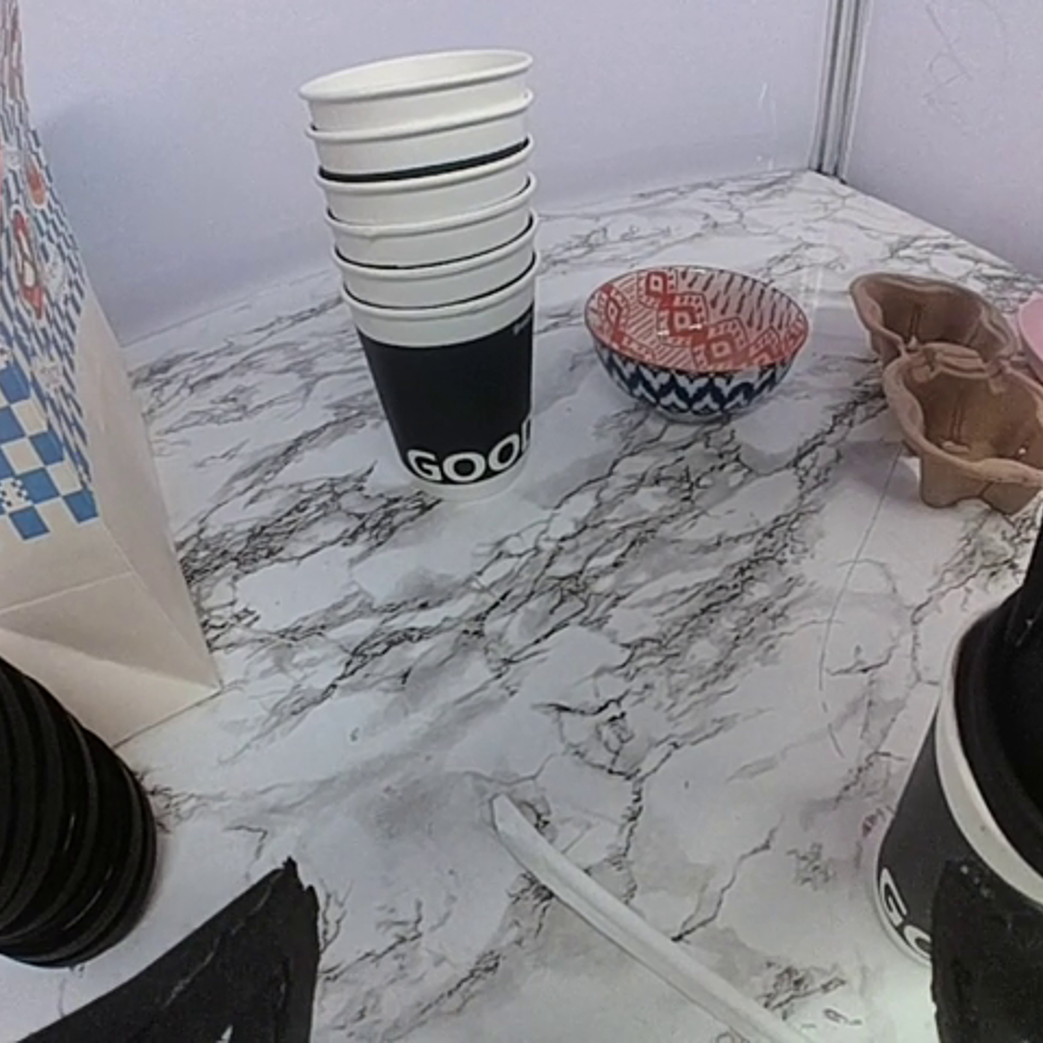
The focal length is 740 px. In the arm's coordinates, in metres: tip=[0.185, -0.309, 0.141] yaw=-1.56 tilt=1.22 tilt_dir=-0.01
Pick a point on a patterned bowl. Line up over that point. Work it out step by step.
Patterned bowl: pixel (696, 342)
Spot straight below the gripper: (610, 1027)
Offset right in the picture ≈ 0.051 m
Offset up in the picture ≈ 0.352 m
Picture right, in the arm's axes = (cos(yaw), sin(yaw)) = (cos(-1.56), sin(-1.56)) = (0.011, -1.000)
Picture up, in the arm's axes = (-sin(yaw), cos(yaw)) = (1.000, 0.011)
Move = offset right × picture right + offset up × picture up = 0.051 × (0.011, -1.000) + 0.352 × (1.000, 0.011) = (0.353, -0.047) m
Target = tip + move = (0.185, -0.309) + (0.353, -0.047) = (0.538, -0.356) m
Length of the move = √(0.353² + (-0.047)²) = 0.356 m
Already lined up (within 0.02 m)? 0.356 ≥ 0.02, so no
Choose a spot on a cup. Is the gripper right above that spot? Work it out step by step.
Cup: pixel (455, 363)
Spot straight below the gripper: (610, 1027)
Offset right in the picture ≈ -0.064 m
Offset up in the picture ≈ 0.225 m
Picture right, in the arm's axes = (cos(yaw), sin(yaw)) = (cos(-1.56), sin(-1.56)) = (0.011, -1.000)
Picture up, in the arm's axes = (-sin(yaw), cos(yaw)) = (1.000, 0.011)
Move = offset right × picture right + offset up × picture up = -0.064 × (0.011, -1.000) + 0.225 × (1.000, 0.011) = (0.224, 0.066) m
Target = tip + move = (0.185, -0.309) + (0.224, 0.066) = (0.409, -0.243) m
Length of the move = √(0.224² + 0.066²) = 0.234 m
Lined up (within 0.02 m)? 0.234 ≥ 0.02, so no
